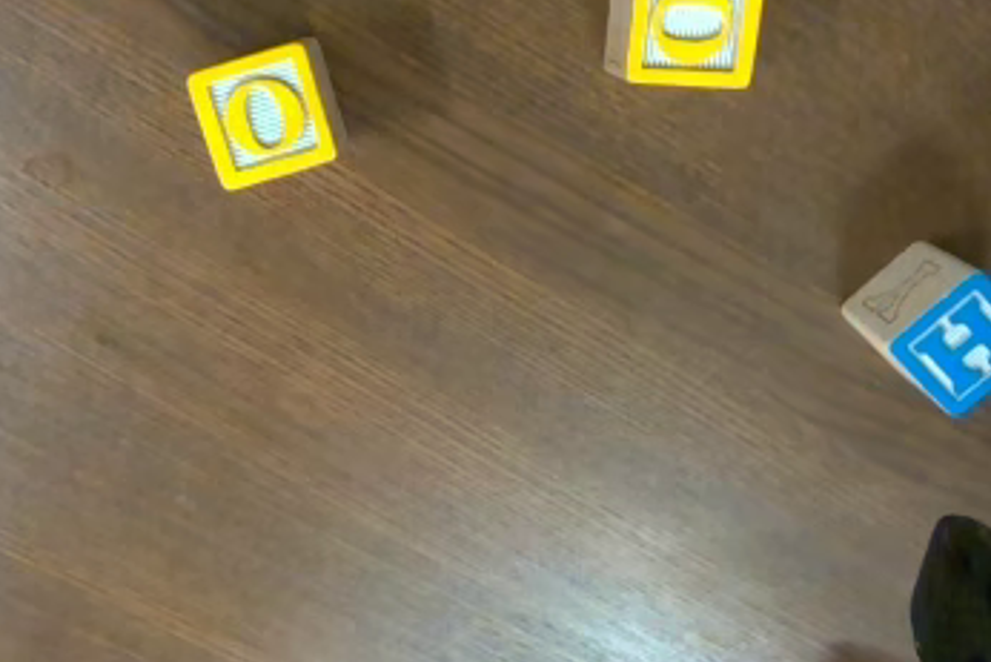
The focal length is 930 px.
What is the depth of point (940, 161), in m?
0.258
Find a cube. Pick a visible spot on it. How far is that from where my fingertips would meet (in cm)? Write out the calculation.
Where the fingertips would meet: at (392, 594), depth ≈ 9.5 cm
Cube: at (932, 310), depth ≈ 23.8 cm
Ahead = object depth - fingertip depth = 23.8 - 9.5 = 14.3 cm
Right of the fingertips ≈ 13.8 cm
Down from the fingertips ≈ -2.2 cm
Straight-line distance = √(ahead² + right² + down²) = √(14.3² + 13.8² + (-2.2)²) = 20.0 cm
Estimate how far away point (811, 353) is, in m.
0.275
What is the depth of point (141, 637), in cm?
31.1
